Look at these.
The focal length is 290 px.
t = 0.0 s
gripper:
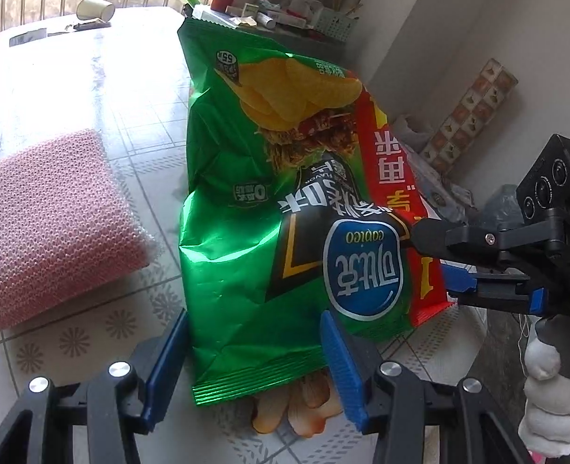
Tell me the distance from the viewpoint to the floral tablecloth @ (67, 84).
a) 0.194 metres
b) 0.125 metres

a

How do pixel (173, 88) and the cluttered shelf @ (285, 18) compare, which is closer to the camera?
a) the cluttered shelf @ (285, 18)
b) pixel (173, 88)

b

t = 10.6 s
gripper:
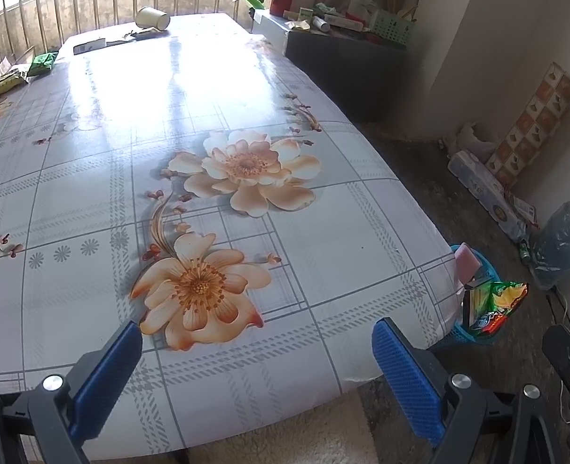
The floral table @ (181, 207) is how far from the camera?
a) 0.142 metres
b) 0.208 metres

b

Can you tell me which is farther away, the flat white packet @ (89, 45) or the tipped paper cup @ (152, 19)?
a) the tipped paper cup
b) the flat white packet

a

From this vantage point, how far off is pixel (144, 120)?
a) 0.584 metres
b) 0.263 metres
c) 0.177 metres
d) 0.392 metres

b

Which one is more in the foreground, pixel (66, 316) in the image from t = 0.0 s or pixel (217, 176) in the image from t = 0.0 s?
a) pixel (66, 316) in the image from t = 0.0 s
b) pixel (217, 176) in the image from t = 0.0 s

a

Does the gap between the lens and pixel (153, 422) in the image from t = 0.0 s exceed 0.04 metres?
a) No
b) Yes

b

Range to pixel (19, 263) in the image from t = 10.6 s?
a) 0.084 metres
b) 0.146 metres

b

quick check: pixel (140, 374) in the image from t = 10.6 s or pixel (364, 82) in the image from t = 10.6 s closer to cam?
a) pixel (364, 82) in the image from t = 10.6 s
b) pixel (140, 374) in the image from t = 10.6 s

b

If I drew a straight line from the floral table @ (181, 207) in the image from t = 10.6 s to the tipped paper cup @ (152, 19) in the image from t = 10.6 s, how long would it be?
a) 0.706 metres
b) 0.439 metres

a

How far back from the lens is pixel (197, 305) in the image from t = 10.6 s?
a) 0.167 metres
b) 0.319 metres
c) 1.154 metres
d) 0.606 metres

a

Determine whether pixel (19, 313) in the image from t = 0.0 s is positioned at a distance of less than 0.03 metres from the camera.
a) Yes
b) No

b

